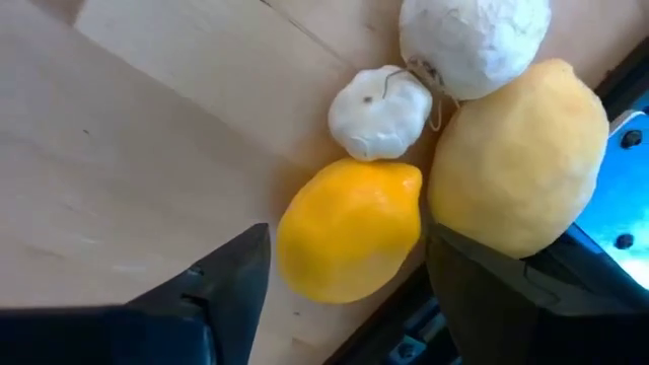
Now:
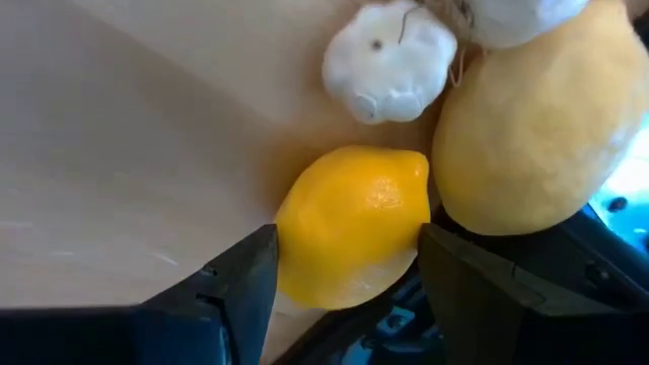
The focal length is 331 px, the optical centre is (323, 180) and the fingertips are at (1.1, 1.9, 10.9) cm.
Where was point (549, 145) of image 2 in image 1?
[515, 176]
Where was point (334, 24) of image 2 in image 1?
[337, 85]
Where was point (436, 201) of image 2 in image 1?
[430, 221]
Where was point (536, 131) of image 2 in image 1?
[503, 165]
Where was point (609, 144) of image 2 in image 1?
[569, 175]
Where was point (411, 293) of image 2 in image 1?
[423, 322]
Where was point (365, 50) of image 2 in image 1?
[359, 103]
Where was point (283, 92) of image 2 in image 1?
[298, 138]
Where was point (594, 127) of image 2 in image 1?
[552, 161]
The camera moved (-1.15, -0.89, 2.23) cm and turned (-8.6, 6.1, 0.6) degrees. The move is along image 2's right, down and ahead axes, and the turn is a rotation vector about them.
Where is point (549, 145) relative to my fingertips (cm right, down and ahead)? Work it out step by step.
In image 1: (515, 176)
Lens distortion: small
Without the rotation = (515, 176) rotated by (8.6, -6.1, -0.6) degrees = (472, 126)
Disparity in x = 472 - 549 = -77 px
Pixels from centre = 472 - 323 = 149 px
Depth = (focal length × move right - pixels from centre × move ahead) / disparity = (331 × (-1.15) - 149 × 2.23) / (-77) = (-380.65 - 332.27) / (-77) = -712.92 / (-77) = 9.3 cm
Right of the camera = (x - centre x) × depth / focal length = (549 - 323) × 9.3 / 331 = 6.3 cm
Down from the camera = (y - centre y) × depth / focal length = (145 - 180) × 9.3 / 331 = -1.0 cm
Offset = (right, down, depth) - fingertips = (6.3, -1.0, 9.3) - (1.1, 1.9, 10.9) = (5.2, -2.9, -1.6) cm
Between the fingers? no
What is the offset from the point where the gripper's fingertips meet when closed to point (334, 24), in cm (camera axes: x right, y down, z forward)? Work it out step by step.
In image 1: (337, 85)
Lens distortion: small
Without the rotation = (337, 85) rotated by (8.6, -6.1, -0.6) degrees = (300, 28)
Disparity in x = 300 - 334 = -34 px
Pixels from centre = 300 - 323 = -23 px
Depth = (focal length × move right - pixels from centre × move ahead) / disparity = (331 × (-1.15) - (-23) × 2.23) / (-34) = (-380.65 - (-51.29)) / (-34) = -329.36 / (-34) = 9.7 cm
Right of the camera = (x - centre x) × depth / focal length = (334 - 323) × 9.7 / 331 = 0.3 cm
Down from the camera = (y - centre y) × depth / focal length = (24 - 180) × 9.7 / 331 = -4.6 cm
Offset = (right, down, depth) - fingertips = (0.3, -4.6, 9.7) - (1.1, 1.9, 10.9) = (-0.8, -6.5, -1.2) cm
Between the fingers? no
